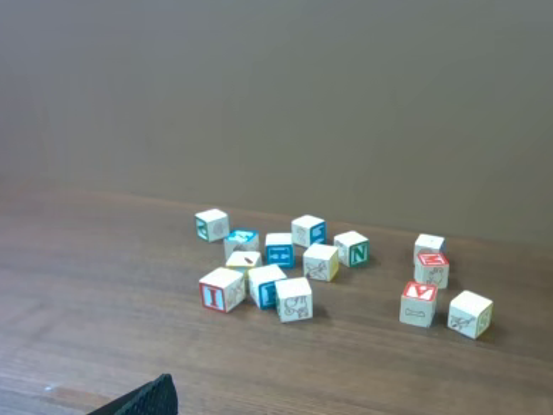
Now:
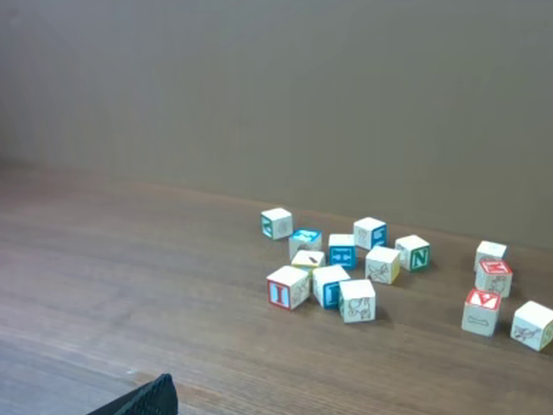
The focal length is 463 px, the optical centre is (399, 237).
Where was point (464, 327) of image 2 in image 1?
[401, 320]
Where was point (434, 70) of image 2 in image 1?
[365, 65]
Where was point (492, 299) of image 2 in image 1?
[428, 290]
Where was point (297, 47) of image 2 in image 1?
[225, 43]
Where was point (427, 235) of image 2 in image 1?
[365, 230]
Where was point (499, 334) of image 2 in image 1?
[436, 324]
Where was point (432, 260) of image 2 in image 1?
[372, 255]
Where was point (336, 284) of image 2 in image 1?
[271, 284]
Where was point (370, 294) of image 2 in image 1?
[306, 292]
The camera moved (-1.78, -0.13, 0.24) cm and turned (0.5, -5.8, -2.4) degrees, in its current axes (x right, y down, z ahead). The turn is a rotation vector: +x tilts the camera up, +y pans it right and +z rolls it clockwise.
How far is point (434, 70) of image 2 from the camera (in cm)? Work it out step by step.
Same point in image 1: (365, 65)
Lens distortion: small
Corrected for the turn = (365, 65) rotated by (-0.5, 5.8, 2.4) degrees = (419, 70)
Parallax in x = 419 - 434 = -15 px
Pixels from centre = 419 - 399 = 20 px
Depth = (focal length · move right - pixels from centre · move ahead) / parallax = (463 · (-1.78) - 20 · 0.24) / (-15) = (-824.14 - 4.8) / (-15) = -828.94 / (-15) = 55.3 cm
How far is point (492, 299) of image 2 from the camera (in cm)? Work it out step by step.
Same point in image 1: (428, 290)
Lens distortion: small
Corrected for the turn = (428, 290) rotated by (-0.5, 5.8, 2.4) degrees = (473, 297)
Parallax in x = 473 - 492 = -19 px
Pixels from centre = 473 - 399 = 74 px
Depth = (focal length · move right - pixels from centre · move ahead) / parallax = (463 · (-1.78) - 74 · 0.24) / (-19) = (-824.14 - 17.76) / (-19) = -841.9 / (-19) = 44.3 cm
